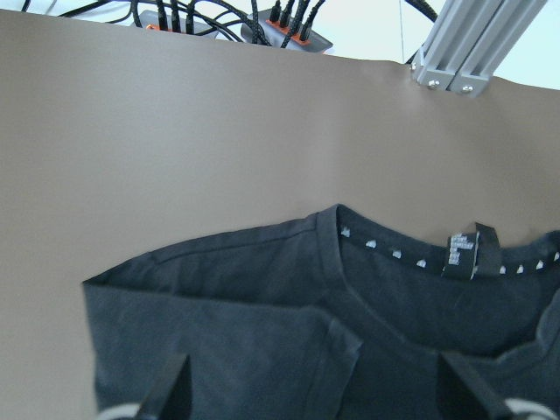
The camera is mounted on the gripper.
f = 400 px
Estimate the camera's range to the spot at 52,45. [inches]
Close to 14.6 inches.

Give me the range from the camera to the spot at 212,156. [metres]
Around 0.337 metres.

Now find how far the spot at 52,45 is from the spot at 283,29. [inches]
I'd say 9.7 inches.

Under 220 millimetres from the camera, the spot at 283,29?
No.

